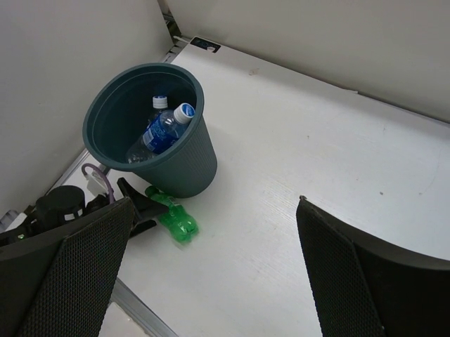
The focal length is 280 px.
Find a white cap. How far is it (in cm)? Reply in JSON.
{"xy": [183, 114], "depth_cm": 45.6}
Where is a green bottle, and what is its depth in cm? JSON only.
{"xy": [180, 224], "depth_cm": 60.8}
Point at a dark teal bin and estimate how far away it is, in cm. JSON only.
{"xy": [181, 171], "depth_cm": 53.3}
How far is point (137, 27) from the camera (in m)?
0.833
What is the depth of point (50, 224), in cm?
45.1
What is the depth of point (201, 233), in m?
0.632
